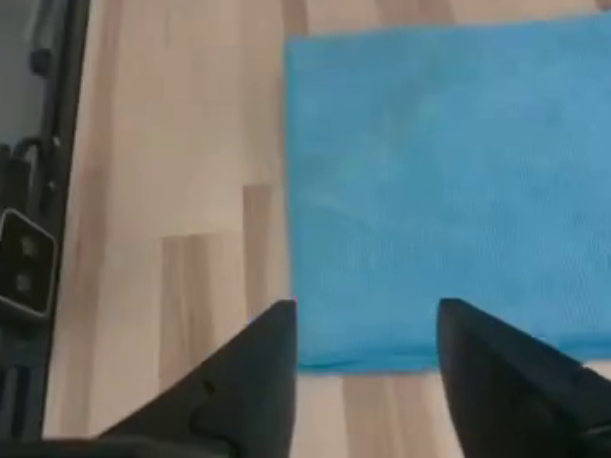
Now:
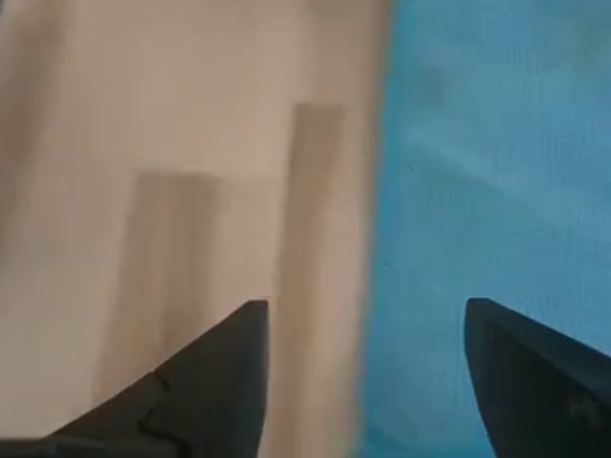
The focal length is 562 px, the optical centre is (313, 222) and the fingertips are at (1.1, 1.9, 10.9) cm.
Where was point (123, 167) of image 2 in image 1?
[153, 236]
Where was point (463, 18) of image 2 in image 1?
[327, 124]
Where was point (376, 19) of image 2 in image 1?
[279, 131]
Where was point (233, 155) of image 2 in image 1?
[211, 220]
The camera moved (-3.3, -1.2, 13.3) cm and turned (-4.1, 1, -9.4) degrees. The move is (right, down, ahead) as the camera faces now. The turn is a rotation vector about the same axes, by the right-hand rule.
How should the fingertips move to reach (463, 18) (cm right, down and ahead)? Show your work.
In image 1: (327, 124)
Lens distortion: small
With the camera's turn undone = (327, 124) rotated by (4.1, -1, 9.4) degrees = (337, 85)
Parallax in x = 337 - 463 = -126 px
Pixels from centre = 337 - 313 = 24 px
Depth = (focal length * move right - pixels from centre * move ahead) / parallax = (562 * (-3.3) - 24 * 13.3) / (-126) = (-1854.6 - 319.2) / (-126) = -2173.8 / (-126) = 17.3 cm
Right of the camera = (x - centre x) * depth / focal length = (463 - 313) * 17.3 / 562 = 4.6 cm
Down from the camera = (y - centre y) * depth / focal length = (18 - 222) * 17.3 / 562 = -6.3 cm
Offset = (right, down, depth) - fingertips = (4.6, -6.3, 17.3) - (1.1, 1.9, 10.9) = (3.5, -8.2, 6.4) cm
Between the fingers? no
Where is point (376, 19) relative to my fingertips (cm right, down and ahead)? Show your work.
In image 1: (279, 131)
Lens distortion: small
With the camera's turn undone = (279, 131) rotated by (4.1, -1, 9.4) degrees = (288, 84)
Parallax in x = 288 - 376 = -88 px
Pixels from centre = 288 - 313 = -25 px
Depth = (focal length * move right - pixels from centre * move ahead) / parallax = (562 * (-3.3) - (-25) * 13.3) / (-88) = (-1854.6 - (-332.5)) / (-88) = -1522.1 / (-88) = 17.3 cm
Right of the camera = (x - centre x) * depth / focal length = (376 - 313) * 17.3 / 562 = 1.9 cm
Down from the camera = (y - centre y) * depth / focal length = (19 - 222) * 17.3 / 562 = -6.2 cm
Offset = (right, down, depth) - fingertips = (1.9, -6.2, 17.3) - (1.1, 1.9, 10.9) = (0.8, -8.1, 6.4) cm
Between the fingers? no
